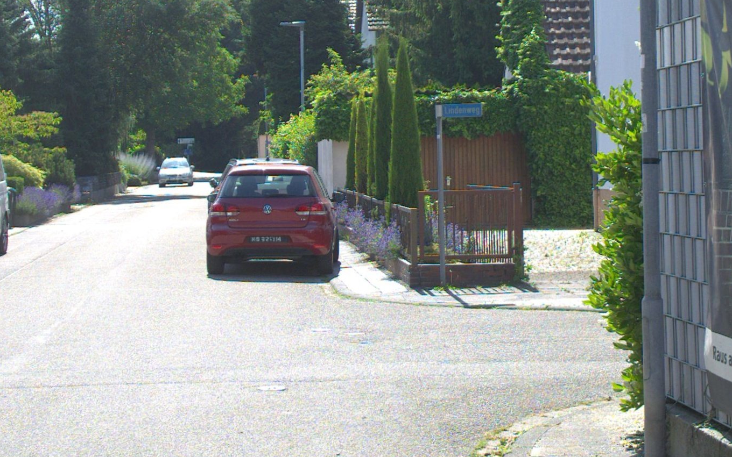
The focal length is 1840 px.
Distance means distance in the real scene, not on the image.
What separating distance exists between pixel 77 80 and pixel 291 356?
5655 centimetres

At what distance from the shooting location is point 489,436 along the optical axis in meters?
10.4

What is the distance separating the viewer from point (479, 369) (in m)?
13.5

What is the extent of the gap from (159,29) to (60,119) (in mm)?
17050

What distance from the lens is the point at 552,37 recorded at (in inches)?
1449

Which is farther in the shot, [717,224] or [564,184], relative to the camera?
[564,184]

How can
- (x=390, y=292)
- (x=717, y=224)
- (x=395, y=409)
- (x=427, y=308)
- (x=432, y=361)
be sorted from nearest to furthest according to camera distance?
(x=717, y=224) < (x=395, y=409) < (x=432, y=361) < (x=427, y=308) < (x=390, y=292)

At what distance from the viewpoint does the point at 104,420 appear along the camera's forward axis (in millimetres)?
11119

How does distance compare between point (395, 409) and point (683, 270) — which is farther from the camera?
point (395, 409)

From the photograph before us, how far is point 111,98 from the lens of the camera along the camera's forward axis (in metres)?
69.5

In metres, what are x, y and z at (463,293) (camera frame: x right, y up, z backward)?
(1.10, -0.73, -20.97)

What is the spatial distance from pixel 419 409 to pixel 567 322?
246 inches

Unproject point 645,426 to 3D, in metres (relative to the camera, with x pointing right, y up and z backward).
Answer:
(1.58, -1.11, -10.50)

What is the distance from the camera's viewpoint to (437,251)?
2185 centimetres

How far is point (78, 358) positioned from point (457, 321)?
449 centimetres

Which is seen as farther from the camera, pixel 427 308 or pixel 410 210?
pixel 410 210

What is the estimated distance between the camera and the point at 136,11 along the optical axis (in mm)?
71220

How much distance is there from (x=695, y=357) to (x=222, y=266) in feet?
58.6

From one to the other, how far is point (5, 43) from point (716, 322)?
59526mm

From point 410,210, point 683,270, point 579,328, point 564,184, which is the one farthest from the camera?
point 564,184

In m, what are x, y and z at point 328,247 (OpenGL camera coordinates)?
(-0.50, -0.24, -24.29)

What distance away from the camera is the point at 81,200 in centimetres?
5391

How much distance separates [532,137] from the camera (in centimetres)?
3718
